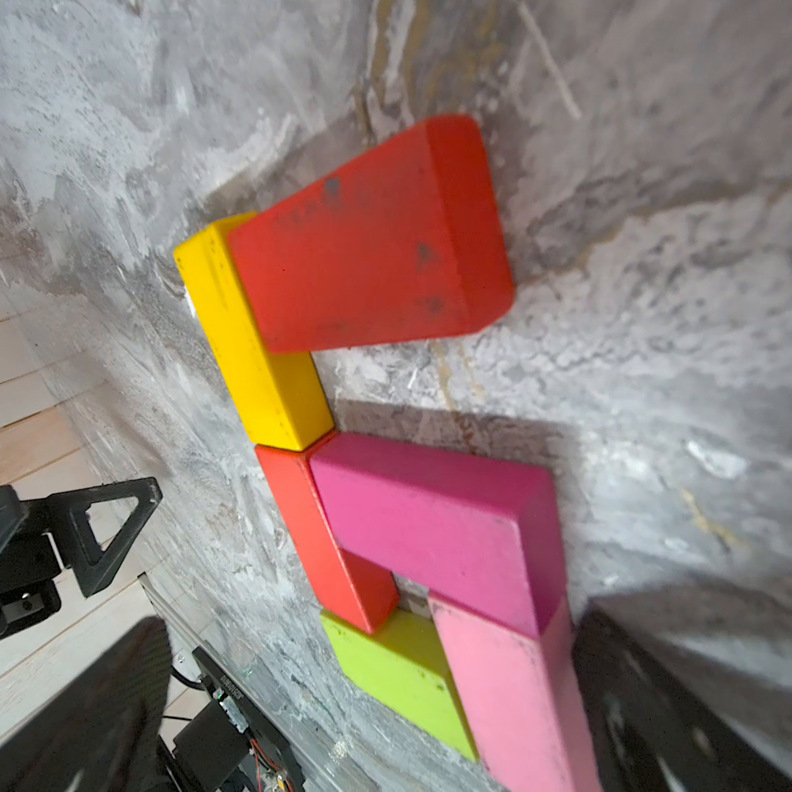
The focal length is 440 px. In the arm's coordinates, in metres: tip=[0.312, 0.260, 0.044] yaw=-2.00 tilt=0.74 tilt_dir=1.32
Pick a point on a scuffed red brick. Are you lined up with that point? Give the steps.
Scuffed red brick: at (371, 239)
Spot straight below the gripper: (429, 584)
Error right in the image: about -0.017 m
Error up in the image: about 0.074 m
Image right, in the arm's axes = (cos(yaw), sin(yaw)) = (cos(-2.00), sin(-2.00)) = (-0.416, -0.909)
Image up, in the arm's axes = (-sin(yaw), cos(yaw)) = (0.909, -0.416)
Move = error right * image right + error up * image up = -0.017 * (-0.416, -0.909) + 0.074 * (0.909, -0.416) = (0.074, -0.015) m
Target = tip + move = (0.312, 0.260) + (0.074, -0.015) = (0.386, 0.245) m
Length of the move = sqrt(0.074^2 + (-0.015)^2) = 0.076 m
Lined up (within 0.02 m)? 0.076 >= 0.02, so no
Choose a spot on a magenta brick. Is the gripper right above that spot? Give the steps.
Magenta brick: at (433, 521)
Spot straight below the gripper: (429, 584)
Error right in the image: about -0.001 m
Error up in the image: about 0.021 m
Image right, in the arm's axes = (cos(yaw), sin(yaw)) = (cos(-2.00), sin(-2.00)) = (-0.416, -0.909)
Image up, in the arm's axes = (-sin(yaw), cos(yaw)) = (0.909, -0.416)
Move = error right * image right + error up * image up = -0.001 * (-0.416, -0.909) + 0.021 * (0.909, -0.416) = (0.020, -0.008) m
Target = tip + move = (0.312, 0.260) + (0.020, -0.008) = (0.332, 0.252) m
Length of the move = sqrt(0.020^2 + (-0.008)^2) = 0.022 m
Lined up (within 0.02 m)? 0.022 >= 0.02, so no
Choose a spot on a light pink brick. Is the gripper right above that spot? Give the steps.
Light pink brick: at (516, 692)
Spot straight below the gripper: (429, 584)
Error right in the image: about 0.025 m
Error up in the image: about -0.014 m
Image right, in the arm's axes = (cos(yaw), sin(yaw)) = (cos(-2.00), sin(-2.00)) = (-0.416, -0.909)
Image up, in the arm's axes = (-sin(yaw), cos(yaw)) = (0.909, -0.416)
Move = error right * image right + error up * image up = 0.025 * (-0.416, -0.909) + (-0.014) * (0.909, -0.416) = (-0.023, -0.017) m
Target = tip + move = (0.312, 0.260) + (-0.023, -0.017) = (0.289, 0.243) m
Length of the move = sqrt((-0.023)^2 + (-0.017)^2) = 0.029 m
Lined up (within 0.02 m)? 0.029 >= 0.02, so no
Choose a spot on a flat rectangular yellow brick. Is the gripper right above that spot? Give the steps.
Flat rectangular yellow brick: at (255, 343)
Spot straight below the gripper: (429, 584)
Error right in the image: about -0.059 m
Error up in the image: about 0.040 m
Image right, in the arm's axes = (cos(yaw), sin(yaw)) = (cos(-2.00), sin(-2.00)) = (-0.416, -0.909)
Image up, in the arm's axes = (-sin(yaw), cos(yaw)) = (0.909, -0.416)
Move = error right * image right + error up * image up = -0.059 * (-0.416, -0.909) + 0.040 * (0.909, -0.416) = (0.061, 0.037) m
Target = tip + move = (0.312, 0.260) + (0.061, 0.037) = (0.373, 0.297) m
Length of the move = sqrt(0.061^2 + 0.037^2) = 0.071 m
Lined up (within 0.02 m)? 0.071 >= 0.02, so no
